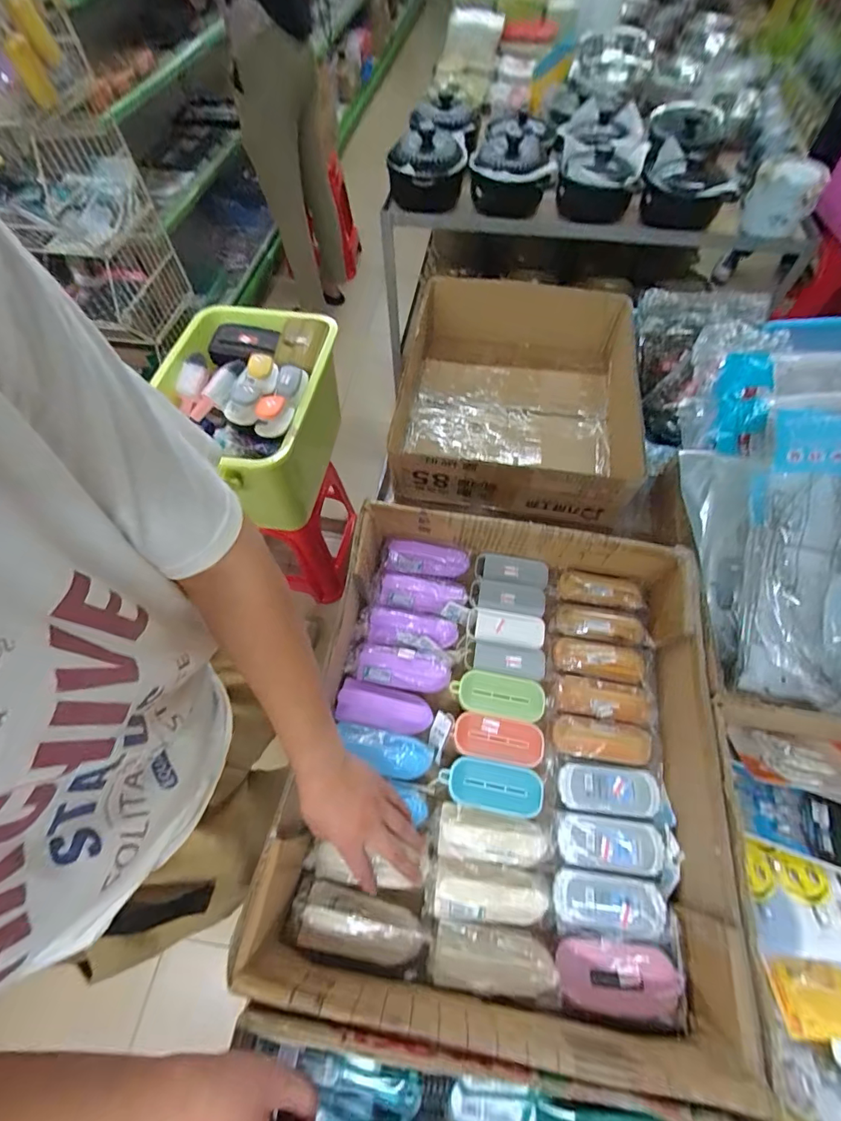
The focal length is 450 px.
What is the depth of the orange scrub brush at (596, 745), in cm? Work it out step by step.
Opposite edges: (551, 733), (652, 749)
Physical size parallel to the image plane ≈ 14.1 cm
Apparent size = sqrt((652 - 551)^2 + (749 - 733)^2) = 102 px
Depth = focal length * physical size / apparent size = 450 * 14.1 / 102 = 62.2 cm
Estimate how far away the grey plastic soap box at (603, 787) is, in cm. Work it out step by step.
Opposite edges: (556, 787), (663, 798)
Physical size parallel to the image plane ≈ 14.2 cm
Apparent size = sqrt((663 - 556)^2 + (798 - 787)^2) = 108 px
Depth = focal length * physical size / apparent size = 450 * 14.2 / 108 = 59.2 cm
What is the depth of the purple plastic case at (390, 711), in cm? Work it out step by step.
Opposite edges: (336, 698), (433, 717)
Physical size parallel to the image plane ≈ 13.8 cm
Apparent size = sqrt((433 - 336)^2 + (717 - 698)^2) = 99 px
Depth = focal length * physical size / apparent size = 450 * 13.8 / 99 = 62.7 cm
